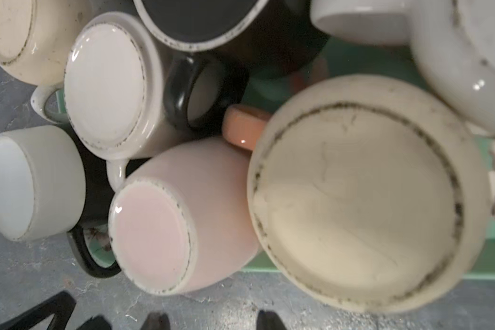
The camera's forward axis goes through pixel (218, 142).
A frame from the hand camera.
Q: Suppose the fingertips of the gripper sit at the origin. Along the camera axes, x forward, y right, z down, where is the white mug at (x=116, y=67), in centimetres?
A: (8.4, -5.3, -9.2)
